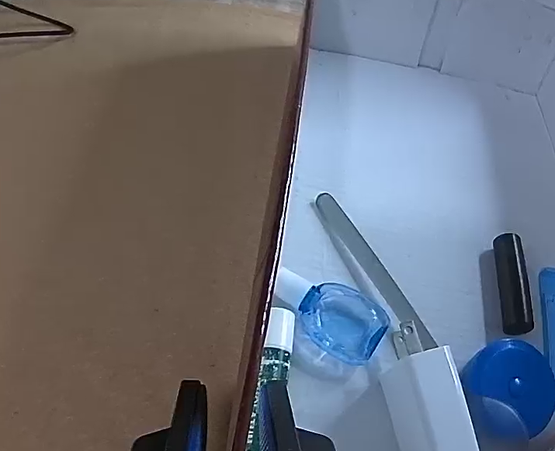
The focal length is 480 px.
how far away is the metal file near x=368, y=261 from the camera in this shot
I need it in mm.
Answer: 231
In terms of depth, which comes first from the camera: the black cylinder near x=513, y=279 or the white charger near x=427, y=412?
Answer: white charger
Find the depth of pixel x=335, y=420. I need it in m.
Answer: 0.191
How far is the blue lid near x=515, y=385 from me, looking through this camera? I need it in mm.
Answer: 191
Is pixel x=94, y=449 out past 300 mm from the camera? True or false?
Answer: false
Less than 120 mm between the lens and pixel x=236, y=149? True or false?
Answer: false
